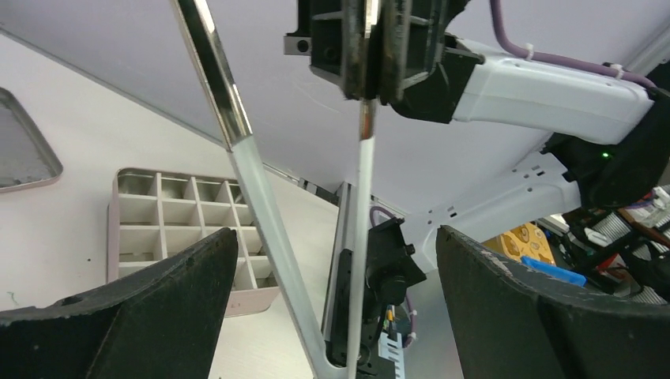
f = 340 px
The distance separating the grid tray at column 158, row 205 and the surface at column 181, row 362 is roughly 34.5 centimeters.
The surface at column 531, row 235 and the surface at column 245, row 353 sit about 79.9 centimeters from each other.
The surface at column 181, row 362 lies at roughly 9.5 centimeters from the camera.
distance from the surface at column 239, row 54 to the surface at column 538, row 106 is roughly 51.7 centimeters
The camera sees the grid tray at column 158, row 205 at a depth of 39.5 centimeters.
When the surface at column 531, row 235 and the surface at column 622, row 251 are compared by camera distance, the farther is the surface at column 622, row 251.
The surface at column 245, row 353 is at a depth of 38.0 centimeters.
